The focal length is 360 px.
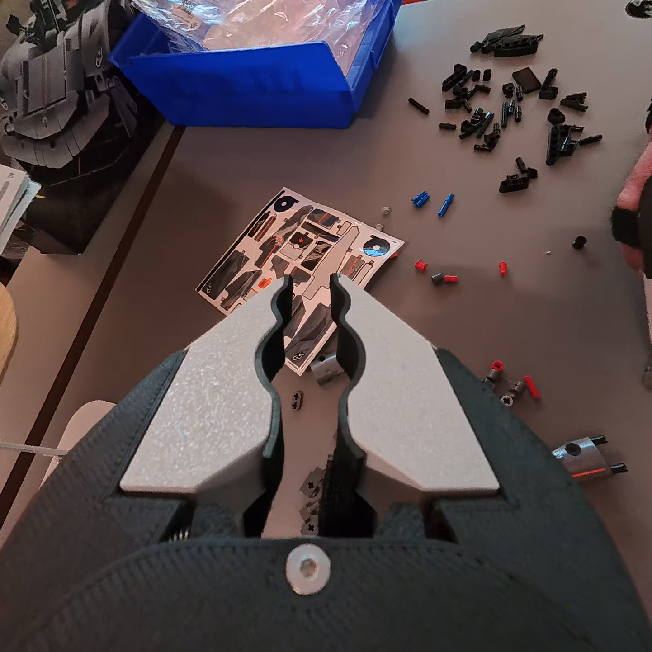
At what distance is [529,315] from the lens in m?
0.287

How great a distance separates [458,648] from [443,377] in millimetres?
52

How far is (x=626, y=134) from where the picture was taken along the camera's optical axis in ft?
1.061

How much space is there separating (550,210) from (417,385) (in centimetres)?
30.6

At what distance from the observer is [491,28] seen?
0.412 meters

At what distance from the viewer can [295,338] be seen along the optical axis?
1.052ft

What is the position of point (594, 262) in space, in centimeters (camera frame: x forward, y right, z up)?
(29.0, 20.6, 4.9)

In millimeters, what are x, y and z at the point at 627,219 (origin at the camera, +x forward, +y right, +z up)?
(227, 181, 64)

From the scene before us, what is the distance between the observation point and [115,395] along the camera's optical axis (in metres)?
0.352

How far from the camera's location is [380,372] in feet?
0.290

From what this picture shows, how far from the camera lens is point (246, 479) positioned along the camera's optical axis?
0.225 ft

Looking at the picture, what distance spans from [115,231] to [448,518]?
1.648ft

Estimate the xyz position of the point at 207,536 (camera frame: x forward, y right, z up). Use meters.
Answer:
(0.056, -0.018, -0.032)

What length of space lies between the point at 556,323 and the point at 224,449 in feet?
0.939

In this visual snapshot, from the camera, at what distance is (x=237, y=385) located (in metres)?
0.084

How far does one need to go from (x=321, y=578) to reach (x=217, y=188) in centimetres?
44.5

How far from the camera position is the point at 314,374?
29.8cm

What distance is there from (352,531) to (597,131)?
39.4 cm
